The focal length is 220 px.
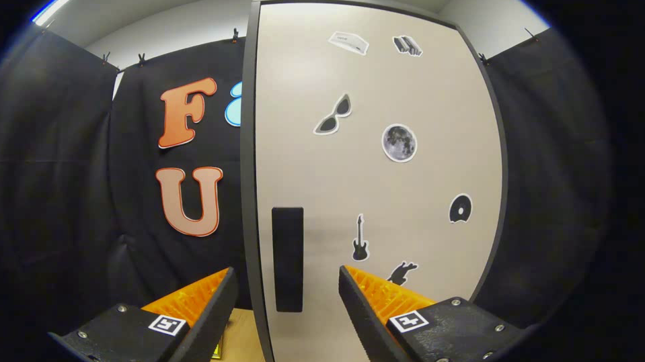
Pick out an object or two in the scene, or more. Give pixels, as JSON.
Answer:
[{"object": "shoe cabinet", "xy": [377, 197]}, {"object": "pale beige door", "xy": [323, 150]}, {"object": "disc", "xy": [459, 209]}, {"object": "moon", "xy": [399, 143]}, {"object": "guitar", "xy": [359, 244]}]

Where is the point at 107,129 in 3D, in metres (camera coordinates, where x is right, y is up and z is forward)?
(-1.005, 0.291, 0.644)

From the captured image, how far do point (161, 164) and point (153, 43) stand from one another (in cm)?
86.6

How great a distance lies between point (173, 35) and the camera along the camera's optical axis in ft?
2.40

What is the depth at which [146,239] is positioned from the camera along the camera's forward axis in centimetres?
71.2

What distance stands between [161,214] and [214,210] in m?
0.27

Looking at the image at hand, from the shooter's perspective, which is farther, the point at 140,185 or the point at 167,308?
the point at 140,185

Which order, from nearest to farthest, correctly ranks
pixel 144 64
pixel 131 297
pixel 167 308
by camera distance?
pixel 167 308
pixel 131 297
pixel 144 64

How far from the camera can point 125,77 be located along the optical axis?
668 mm

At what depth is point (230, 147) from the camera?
735 mm

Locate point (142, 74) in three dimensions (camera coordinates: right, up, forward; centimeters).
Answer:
(-86.2, 61.8, 68.8)

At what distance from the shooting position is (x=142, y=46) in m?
0.70

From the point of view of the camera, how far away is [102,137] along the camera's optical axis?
0.62 metres

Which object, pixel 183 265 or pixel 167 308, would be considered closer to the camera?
pixel 167 308

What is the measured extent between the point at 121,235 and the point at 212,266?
0.47 meters

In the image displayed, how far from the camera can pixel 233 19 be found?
2.541 ft

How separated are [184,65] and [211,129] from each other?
16.82 inches

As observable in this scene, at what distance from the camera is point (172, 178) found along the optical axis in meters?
0.73
